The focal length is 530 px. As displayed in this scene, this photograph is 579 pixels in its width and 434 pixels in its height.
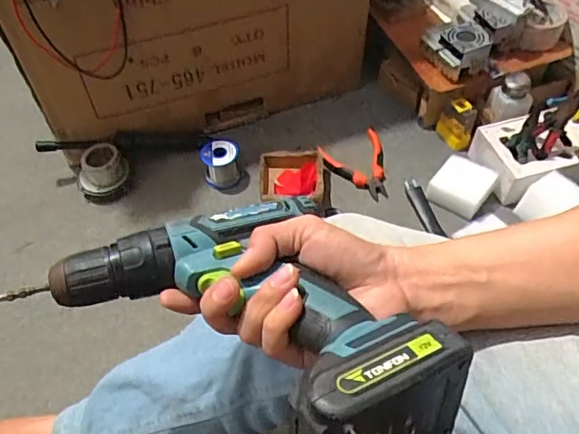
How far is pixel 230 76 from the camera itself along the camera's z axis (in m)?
0.952

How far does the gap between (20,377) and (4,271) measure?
0.703ft

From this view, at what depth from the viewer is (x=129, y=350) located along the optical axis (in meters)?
0.760

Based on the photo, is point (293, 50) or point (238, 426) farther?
point (293, 50)

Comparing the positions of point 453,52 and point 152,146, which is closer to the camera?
point 453,52

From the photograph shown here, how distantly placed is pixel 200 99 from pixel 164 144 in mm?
117

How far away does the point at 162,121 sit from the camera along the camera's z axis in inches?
38.34

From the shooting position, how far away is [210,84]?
94.6 cm

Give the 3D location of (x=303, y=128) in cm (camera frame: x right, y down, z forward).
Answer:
(2.8, -18.2, 109.5)

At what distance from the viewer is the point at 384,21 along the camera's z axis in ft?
3.420

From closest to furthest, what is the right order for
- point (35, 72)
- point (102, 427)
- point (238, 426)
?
point (238, 426) < point (102, 427) < point (35, 72)

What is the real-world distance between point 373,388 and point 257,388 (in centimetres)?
22.9

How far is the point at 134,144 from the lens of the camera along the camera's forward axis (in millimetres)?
991

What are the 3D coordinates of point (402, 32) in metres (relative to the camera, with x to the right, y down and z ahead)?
(0.215, -0.354, 1.036)

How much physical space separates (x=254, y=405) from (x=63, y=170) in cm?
70.2

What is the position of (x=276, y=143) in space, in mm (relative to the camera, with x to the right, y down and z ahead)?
(-28, -153, 1101)

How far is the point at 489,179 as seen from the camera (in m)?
0.871

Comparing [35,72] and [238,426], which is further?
[35,72]

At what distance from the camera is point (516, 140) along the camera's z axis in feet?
2.839

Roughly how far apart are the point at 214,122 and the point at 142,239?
0.685m

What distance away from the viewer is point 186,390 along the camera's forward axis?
49.1 centimetres

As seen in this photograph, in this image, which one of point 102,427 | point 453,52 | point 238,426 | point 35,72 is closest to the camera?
point 238,426

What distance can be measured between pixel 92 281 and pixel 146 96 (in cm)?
63.4
